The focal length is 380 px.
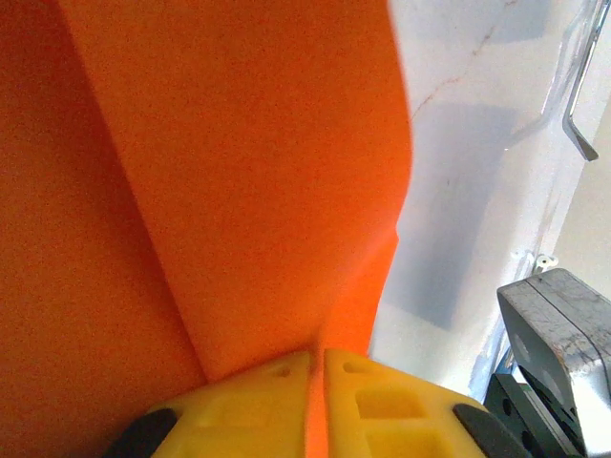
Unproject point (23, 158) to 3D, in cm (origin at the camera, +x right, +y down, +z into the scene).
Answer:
(-3.0, -0.8, 4.0)

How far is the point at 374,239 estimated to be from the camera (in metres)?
0.101

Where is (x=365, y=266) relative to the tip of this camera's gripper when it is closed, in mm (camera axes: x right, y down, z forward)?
(15, -24, 9)

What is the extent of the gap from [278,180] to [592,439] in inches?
4.79

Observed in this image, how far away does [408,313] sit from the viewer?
152mm

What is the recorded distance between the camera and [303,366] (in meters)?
0.081

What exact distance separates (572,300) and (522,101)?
0.383 ft

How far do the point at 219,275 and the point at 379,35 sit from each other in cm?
5.9

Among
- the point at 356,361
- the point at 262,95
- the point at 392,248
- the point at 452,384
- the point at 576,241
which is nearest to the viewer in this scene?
the point at 262,95

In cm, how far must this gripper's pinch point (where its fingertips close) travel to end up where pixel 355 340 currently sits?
2.5

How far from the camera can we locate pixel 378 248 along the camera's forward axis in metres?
0.105

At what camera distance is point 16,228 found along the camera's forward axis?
0.135 feet

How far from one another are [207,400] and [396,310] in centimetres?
9.1

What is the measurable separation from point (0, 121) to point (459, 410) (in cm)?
7.4

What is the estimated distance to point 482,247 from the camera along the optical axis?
214 mm

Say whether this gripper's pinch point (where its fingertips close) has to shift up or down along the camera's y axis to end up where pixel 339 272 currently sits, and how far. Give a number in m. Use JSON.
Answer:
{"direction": "up", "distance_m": 0.024}

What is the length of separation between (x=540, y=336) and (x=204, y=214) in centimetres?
10.5

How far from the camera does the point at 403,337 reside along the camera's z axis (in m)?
0.157

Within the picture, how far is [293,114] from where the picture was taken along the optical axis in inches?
2.68

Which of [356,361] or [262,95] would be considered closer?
[262,95]

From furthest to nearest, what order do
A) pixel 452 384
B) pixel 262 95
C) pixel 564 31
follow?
1. pixel 452 384
2. pixel 564 31
3. pixel 262 95

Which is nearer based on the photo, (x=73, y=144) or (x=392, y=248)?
(x=73, y=144)

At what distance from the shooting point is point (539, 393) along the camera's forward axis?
150mm

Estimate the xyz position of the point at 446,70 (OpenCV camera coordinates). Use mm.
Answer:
(42, -48, 113)

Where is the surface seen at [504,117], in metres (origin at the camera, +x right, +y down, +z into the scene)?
(0.091, -0.051, 0.171)

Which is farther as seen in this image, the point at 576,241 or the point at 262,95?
the point at 576,241

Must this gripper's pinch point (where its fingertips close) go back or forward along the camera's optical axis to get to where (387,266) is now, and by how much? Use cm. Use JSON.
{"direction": "forward", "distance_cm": 2.2}
